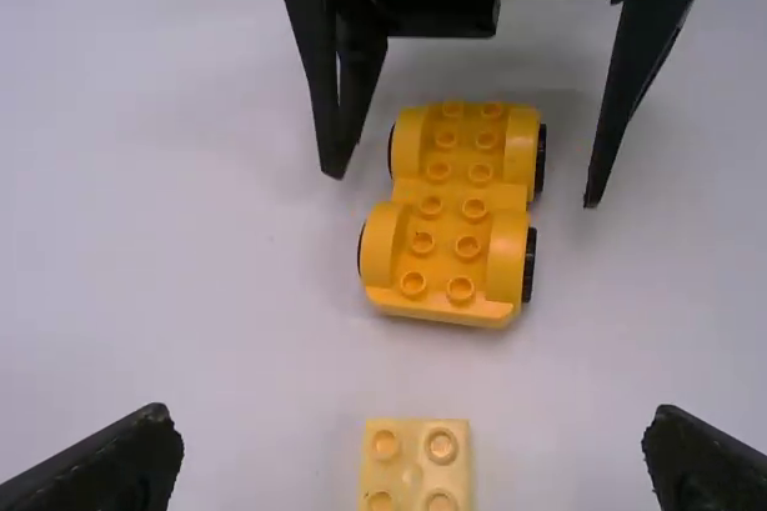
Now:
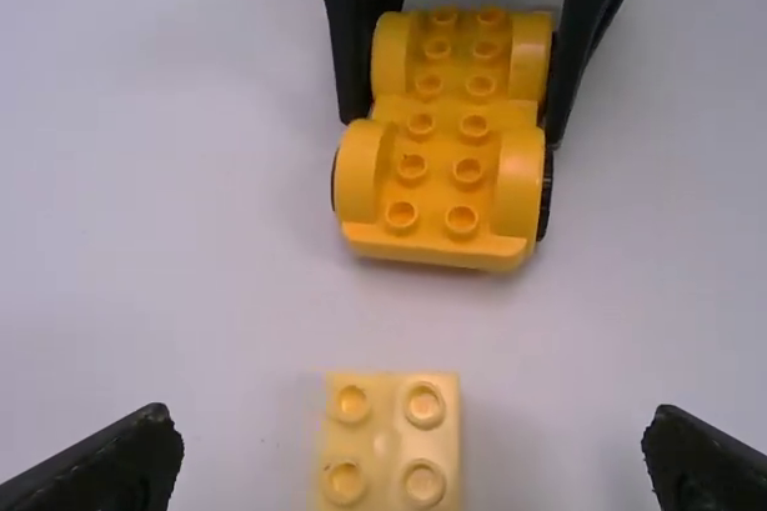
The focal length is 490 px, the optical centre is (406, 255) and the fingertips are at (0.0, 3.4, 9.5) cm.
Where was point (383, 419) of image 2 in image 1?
[409, 457]
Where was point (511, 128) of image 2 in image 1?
[504, 209]
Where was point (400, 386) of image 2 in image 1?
[422, 431]
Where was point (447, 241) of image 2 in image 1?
[449, 306]
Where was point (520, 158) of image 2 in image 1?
[507, 237]
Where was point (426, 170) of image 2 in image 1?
[434, 245]
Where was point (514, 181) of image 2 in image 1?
[502, 257]
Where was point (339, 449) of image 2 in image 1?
[375, 480]
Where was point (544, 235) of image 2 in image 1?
[530, 298]
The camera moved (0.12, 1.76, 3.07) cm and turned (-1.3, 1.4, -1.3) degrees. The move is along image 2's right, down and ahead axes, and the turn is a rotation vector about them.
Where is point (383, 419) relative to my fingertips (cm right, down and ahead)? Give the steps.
Same point in image 1: (409, 457)
Lens distortion: small, but there's too little parallax to triangulate reliably
Depth ≈ 10.9 cm
Right of the camera = (x - centre x) * depth / focal length = (383 - 406) * 10.9 / 490 = -0.5 cm
Down from the camera = (y - centre y) * depth / focal length = (419 - 255) * 10.9 / 490 = 3.6 cm
From the fingertips = (right, down, depth) - fingertips = (-0.5, 3.6, 10.9) - (0.0, 3.4, 9.5) = (-0.5, 0.2, 1.4) cm
Would the fingertips close on that exact spot? maybe
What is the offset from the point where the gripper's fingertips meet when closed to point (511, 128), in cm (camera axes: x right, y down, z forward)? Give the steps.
Same point in image 1: (504, 209)
Lens distortion: small
Corrected for the turn = (504, 209) rotated by (1.3, -1.4, 1.3) degrees = (493, 200)
Disparity in y = 200 - 128 = 72 px
Pixels from centre = 200 - 255 = -55 px
Depth = (focal length * move down - pixels from centre * move ahead) / disparity = (490 * 1.76 - (-55) * 3.07) / 72 = (862.4 - (-168.85)) / 72 = 1031.25 / 72 = 14.3 cm
Right of the camera = (x - centre x) * depth / focal length = (511 - 406) * 14.3 / 490 = 3.1 cm
Down from the camera = (y - centre y) * depth / focal length = (128 - 255) * 14.3 / 490 = -3.7 cm
From the fingertips = (right, down, depth) - fingertips = (3.1, -3.7, 14.3) - (0.0, 3.4, 9.5) = (3.1, -7.1, 4.8) cm
Would the fingertips close on that exact spot? no
